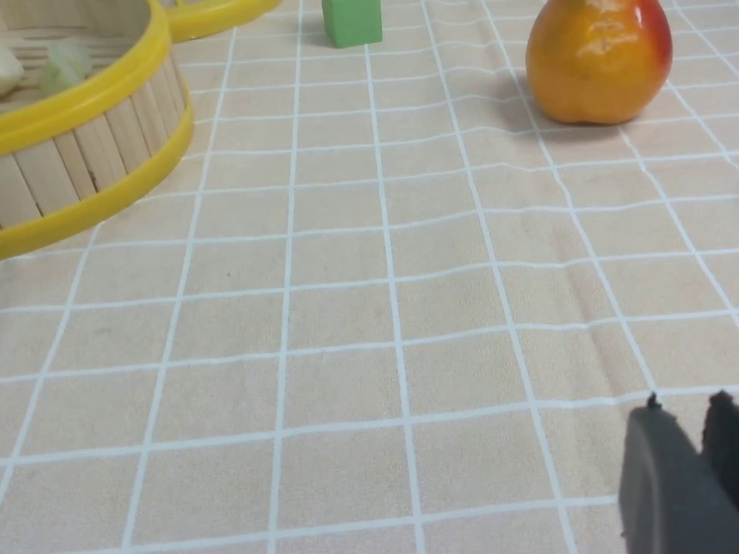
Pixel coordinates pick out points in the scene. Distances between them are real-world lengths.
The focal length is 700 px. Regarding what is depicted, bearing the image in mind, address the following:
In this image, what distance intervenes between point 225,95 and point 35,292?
18.9 cm

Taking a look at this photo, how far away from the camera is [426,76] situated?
1.509ft

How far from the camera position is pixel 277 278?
0.324m

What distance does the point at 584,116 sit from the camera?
15.21 inches

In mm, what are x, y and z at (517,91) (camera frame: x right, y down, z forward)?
(93, -117, 436)

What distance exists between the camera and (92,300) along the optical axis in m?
0.322

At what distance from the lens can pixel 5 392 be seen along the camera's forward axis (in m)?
0.286

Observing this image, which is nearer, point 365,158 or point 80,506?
point 80,506

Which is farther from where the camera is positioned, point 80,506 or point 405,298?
point 405,298

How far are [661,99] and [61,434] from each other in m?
0.367

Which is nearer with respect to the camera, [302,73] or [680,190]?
[680,190]

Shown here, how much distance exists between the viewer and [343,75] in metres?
0.468

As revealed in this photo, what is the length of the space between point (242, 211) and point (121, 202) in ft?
0.204

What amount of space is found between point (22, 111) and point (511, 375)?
24.3 centimetres

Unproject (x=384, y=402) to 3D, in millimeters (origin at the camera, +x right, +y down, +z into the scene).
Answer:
(6, 48, 268)

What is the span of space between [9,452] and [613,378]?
228 mm

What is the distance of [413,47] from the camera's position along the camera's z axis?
49.3 cm

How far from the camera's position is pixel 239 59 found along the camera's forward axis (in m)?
0.496

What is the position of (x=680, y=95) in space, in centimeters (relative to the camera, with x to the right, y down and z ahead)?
(18.9, -11.0, 41.8)

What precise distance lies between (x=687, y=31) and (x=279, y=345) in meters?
0.379

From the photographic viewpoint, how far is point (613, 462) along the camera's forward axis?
241 mm

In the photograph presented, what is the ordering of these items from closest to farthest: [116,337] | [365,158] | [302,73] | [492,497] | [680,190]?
[492,497], [116,337], [680,190], [365,158], [302,73]

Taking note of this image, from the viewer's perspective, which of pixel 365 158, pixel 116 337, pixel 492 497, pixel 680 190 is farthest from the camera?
pixel 365 158
